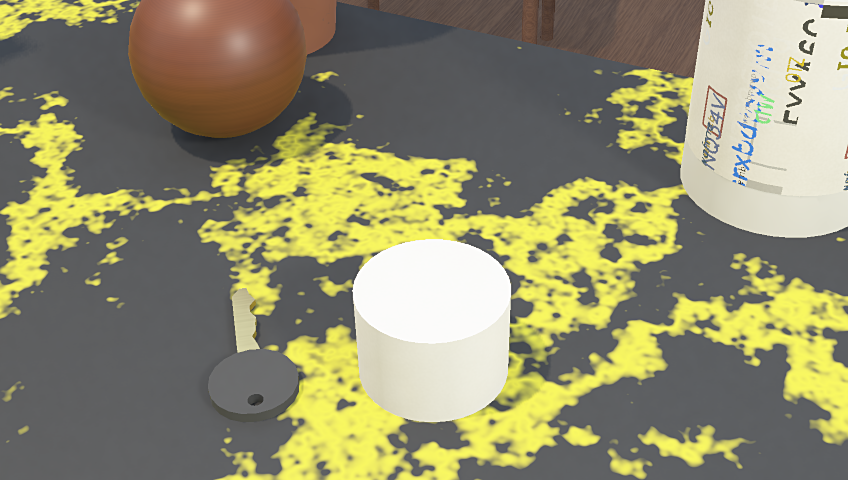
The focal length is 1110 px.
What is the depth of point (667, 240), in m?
0.324
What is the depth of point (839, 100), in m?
0.295
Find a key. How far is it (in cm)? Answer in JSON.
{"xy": [252, 373], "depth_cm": 28.0}
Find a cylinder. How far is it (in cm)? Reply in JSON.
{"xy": [432, 329], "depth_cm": 25.7}
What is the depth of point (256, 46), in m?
0.337
